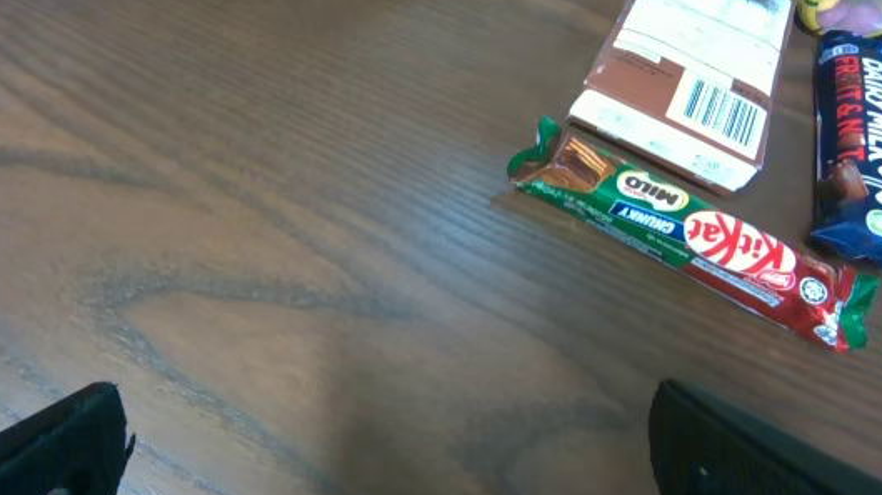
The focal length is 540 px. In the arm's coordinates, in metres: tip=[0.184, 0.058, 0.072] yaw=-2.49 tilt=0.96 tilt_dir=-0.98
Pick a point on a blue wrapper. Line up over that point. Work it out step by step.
Blue wrapper: pixel (862, 227)
Spot straight below the gripper: (353, 475)
Error right in the image ≈ 0.194 m
Error up in the image ≈ 0.089 m
Image right, in the arm's axes = (cos(yaw), sin(yaw)) = (cos(-2.49), sin(-2.49)) = (-0.795, -0.606)
Image up, in the arm's axes = (-sin(yaw), cos(yaw)) = (0.606, -0.795)
Move = error right × image right + error up × image up = 0.194 × (-0.795, -0.606) + 0.089 × (0.606, -0.795) = (-0.100, -0.188) m
Goal = tip + move = (0.184, 0.058) + (-0.100, -0.188) = (0.084, -0.130) m
Distance to move = √((-0.100)² + (-0.188)²) = 0.213 m
Lined up before the move (within 0.02 m)? 0.213 ≥ 0.02, so no
